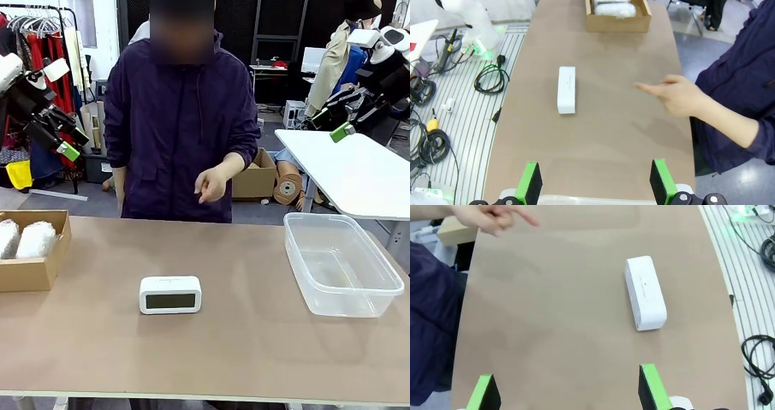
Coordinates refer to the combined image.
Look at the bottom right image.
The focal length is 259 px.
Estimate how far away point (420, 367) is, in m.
0.519
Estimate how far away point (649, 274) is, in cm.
46.0
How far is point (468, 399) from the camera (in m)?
0.463
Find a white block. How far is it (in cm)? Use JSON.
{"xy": [646, 292], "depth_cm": 44.5}
